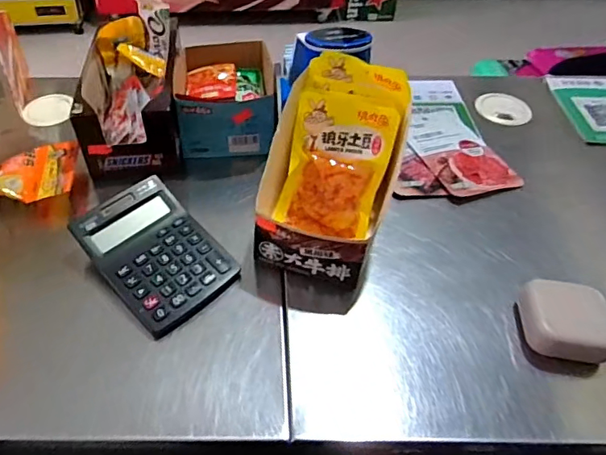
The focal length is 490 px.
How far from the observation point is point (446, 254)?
493mm

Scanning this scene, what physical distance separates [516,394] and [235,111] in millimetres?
361

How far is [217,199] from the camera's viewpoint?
55.8 cm

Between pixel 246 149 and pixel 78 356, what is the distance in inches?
11.90

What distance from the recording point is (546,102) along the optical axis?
0.705 metres

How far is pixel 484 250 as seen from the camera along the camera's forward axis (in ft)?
1.662

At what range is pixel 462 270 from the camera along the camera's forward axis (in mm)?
486

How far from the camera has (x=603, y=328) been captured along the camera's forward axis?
421 mm

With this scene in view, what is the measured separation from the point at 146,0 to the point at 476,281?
487mm

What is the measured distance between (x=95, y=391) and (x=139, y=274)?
203mm

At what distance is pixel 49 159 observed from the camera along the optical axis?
0.512 meters

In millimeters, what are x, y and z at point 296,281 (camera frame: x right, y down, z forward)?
(-8, 50, 473)

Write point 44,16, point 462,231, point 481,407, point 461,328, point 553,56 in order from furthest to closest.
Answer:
point 44,16
point 553,56
point 462,231
point 461,328
point 481,407

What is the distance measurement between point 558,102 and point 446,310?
0.400m

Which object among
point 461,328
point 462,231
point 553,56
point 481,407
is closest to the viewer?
point 481,407

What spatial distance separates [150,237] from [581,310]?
0.376 meters

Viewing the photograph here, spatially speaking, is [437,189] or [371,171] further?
[437,189]

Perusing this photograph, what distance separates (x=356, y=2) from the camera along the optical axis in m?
2.623

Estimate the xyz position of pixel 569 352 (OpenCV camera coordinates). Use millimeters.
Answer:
(206, 96, 419)

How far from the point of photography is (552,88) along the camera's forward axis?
70.3 centimetres

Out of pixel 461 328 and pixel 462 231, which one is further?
pixel 462 231

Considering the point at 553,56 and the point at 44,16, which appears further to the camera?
the point at 44,16

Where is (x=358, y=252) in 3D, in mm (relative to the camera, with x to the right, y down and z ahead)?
(44, 20, 419)
